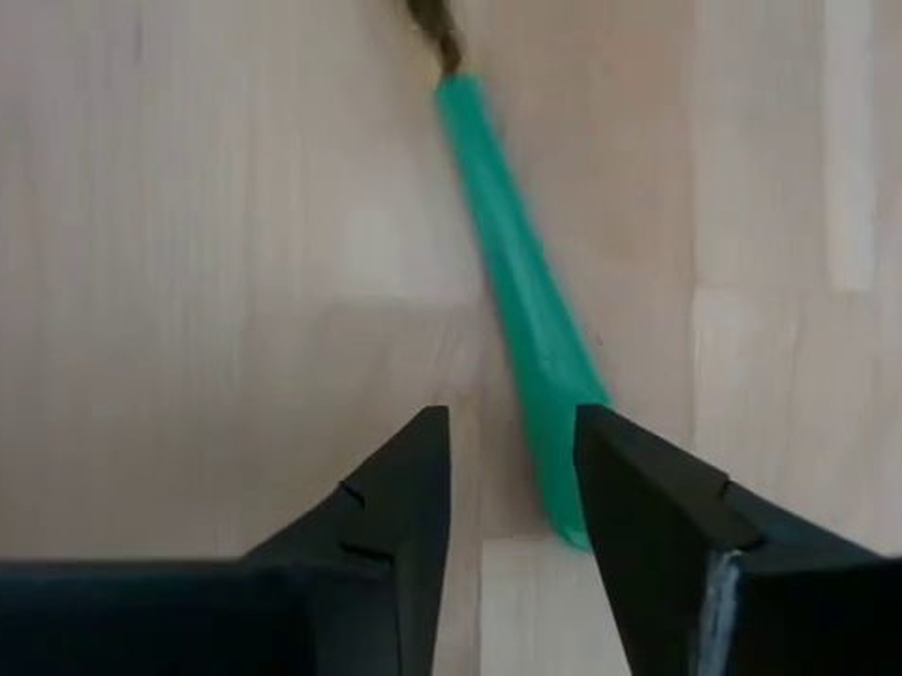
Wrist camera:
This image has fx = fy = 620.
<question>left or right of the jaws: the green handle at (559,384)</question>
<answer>right</answer>
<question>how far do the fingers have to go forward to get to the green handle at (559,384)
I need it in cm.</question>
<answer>2.3 cm</answer>
